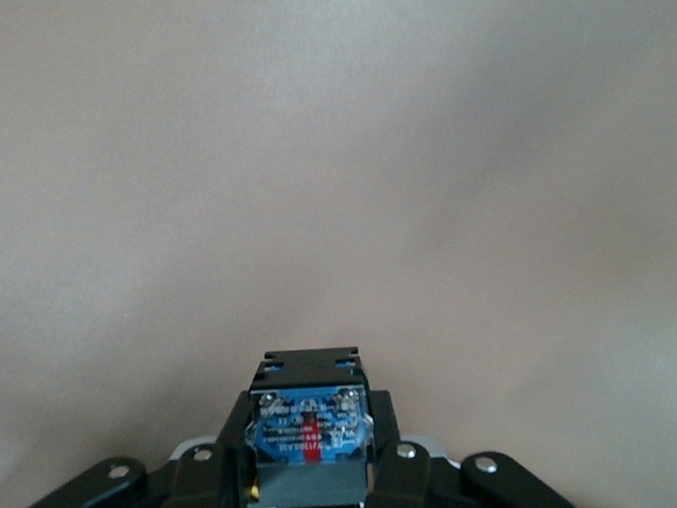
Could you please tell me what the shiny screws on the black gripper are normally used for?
Fastening parts together

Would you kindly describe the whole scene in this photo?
A plain greyish-beige surface with soft, blurry shading fills most of the view. At the bottom is part of a black gripper, with a blue circuit board showing in its middle. No separate objects can be seen on the surface.

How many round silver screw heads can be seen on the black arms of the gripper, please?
Four

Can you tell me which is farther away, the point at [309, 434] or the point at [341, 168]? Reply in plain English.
Depth comparison of the point at [309, 434] and the point at [341, 168]: the farther is the point at [341, 168].

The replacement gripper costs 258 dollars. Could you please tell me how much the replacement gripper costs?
The replacement gripper costs 258 dollars.

